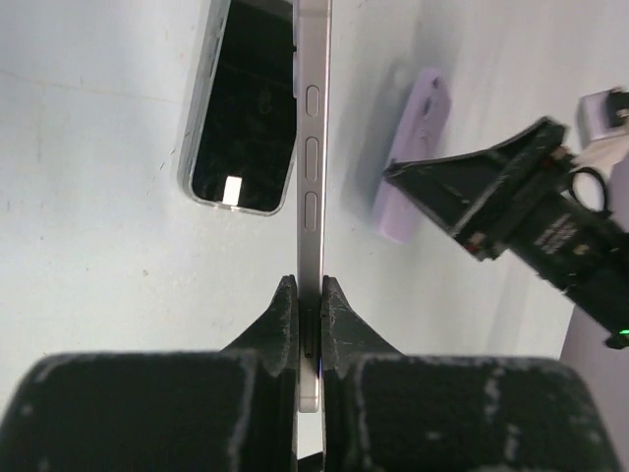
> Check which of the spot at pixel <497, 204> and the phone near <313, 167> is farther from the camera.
the spot at pixel <497, 204>
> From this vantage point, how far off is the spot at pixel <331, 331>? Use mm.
approx. 90 mm
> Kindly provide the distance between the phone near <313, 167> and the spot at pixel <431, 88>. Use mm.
approx. 311 mm
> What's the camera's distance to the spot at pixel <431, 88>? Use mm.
approx. 360 mm
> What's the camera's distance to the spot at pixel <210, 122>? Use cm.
approx. 25.2 cm
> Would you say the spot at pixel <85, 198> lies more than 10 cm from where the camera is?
yes
